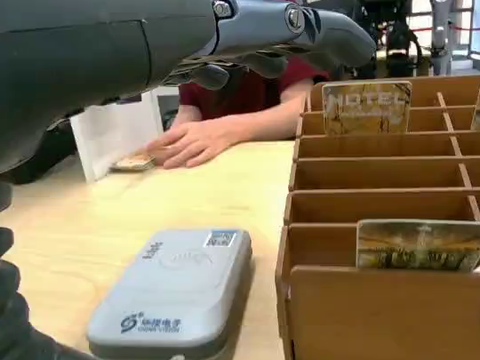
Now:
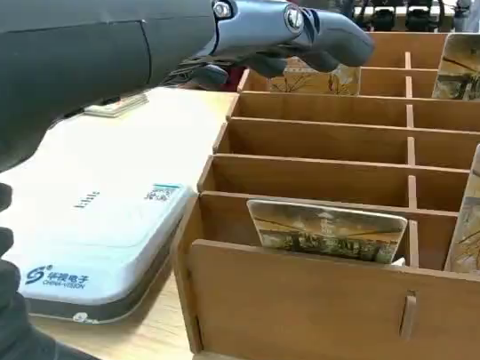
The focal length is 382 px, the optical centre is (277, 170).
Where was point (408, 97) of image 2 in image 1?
[450, 130]
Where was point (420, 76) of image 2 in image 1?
[456, 112]
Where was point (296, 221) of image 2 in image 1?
[396, 237]
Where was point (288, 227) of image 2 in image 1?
[387, 243]
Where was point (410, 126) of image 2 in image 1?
[458, 155]
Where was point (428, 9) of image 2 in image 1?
[406, 51]
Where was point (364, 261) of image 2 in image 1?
[449, 271]
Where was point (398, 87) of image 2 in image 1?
[436, 124]
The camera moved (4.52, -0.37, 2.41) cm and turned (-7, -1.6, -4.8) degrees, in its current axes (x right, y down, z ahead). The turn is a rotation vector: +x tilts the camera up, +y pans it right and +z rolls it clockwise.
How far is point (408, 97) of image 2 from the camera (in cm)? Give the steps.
Match in image 1: (450, 130)
Lens distortion: small
Corrected for the turn = (450, 130) rotated by (7, 1.6, 4.8) degrees = (471, 97)
Shift in x = 471 - 408 = 63 px
Pixels from centre = 471 - 277 = 194 px
Depth = (focal length · move right - pixels from centre · move ahead) / shift = (382 · 4.52 - 194 · 2.41) / 63 = (1726.64 - 467.54) / 63 = 1259.1 / 63 = 20.0 cm
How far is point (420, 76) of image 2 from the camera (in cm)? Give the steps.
Match in image 1: (456, 112)
Lens distortion: small
Corrected for the turn = (456, 112) rotated by (7, 1.6, 4.8) degrees = (480, 78)
Shift in x = 480 - 420 = 60 px
Pixels from centre = 480 - 277 = 203 px
Depth = (focal length · move right - pixels from centre · move ahead) / shift = (382 · 4.52 - 203 · 2.41) / 60 = (1726.64 - 489.23) / 60 = 1237.41 / 60 = 20.6 cm
